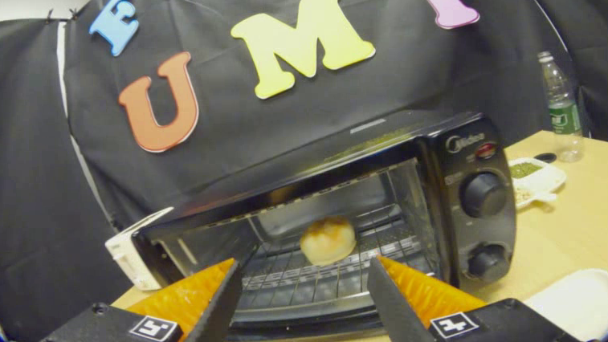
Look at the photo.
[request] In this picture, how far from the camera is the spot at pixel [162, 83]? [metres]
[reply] Approximately 0.685 metres.
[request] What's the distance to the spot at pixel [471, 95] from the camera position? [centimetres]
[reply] Approximately 57.4 centimetres.
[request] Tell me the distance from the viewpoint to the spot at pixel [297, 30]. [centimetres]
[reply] Approximately 62.5 centimetres.
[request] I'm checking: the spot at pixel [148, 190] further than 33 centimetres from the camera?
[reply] Yes.
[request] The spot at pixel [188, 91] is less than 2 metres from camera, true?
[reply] Yes.
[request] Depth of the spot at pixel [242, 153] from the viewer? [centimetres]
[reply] Approximately 69.5 centimetres.
